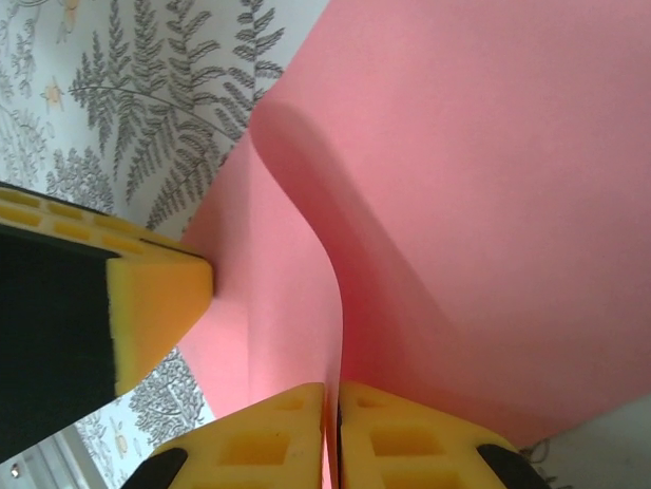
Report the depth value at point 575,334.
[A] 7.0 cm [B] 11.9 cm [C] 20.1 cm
A
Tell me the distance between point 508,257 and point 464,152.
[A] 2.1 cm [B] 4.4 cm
A
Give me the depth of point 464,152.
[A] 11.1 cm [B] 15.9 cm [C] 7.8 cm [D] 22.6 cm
C
